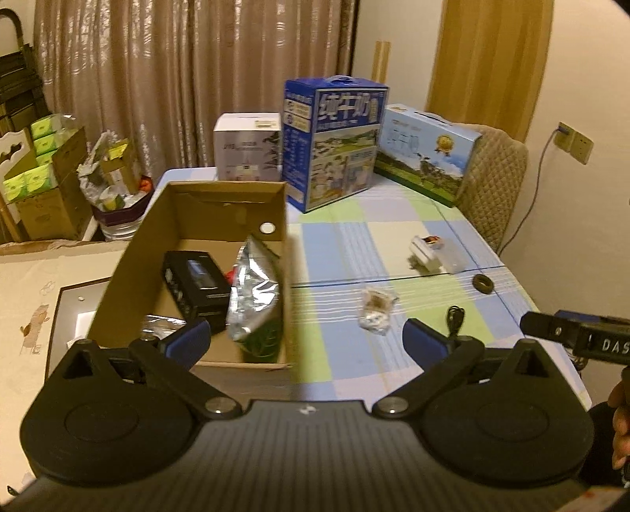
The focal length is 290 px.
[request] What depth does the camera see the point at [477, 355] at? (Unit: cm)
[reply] It's 7.8 cm away.
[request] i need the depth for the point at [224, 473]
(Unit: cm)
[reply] It's 4.0 cm away.
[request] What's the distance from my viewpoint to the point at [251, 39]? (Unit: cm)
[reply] Looks like 123.5 cm.
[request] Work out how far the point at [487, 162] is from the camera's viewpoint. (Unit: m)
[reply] 0.864 m or so.
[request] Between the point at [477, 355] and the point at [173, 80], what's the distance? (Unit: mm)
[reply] Best guess: 1700 mm.
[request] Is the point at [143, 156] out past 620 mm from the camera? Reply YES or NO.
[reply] YES
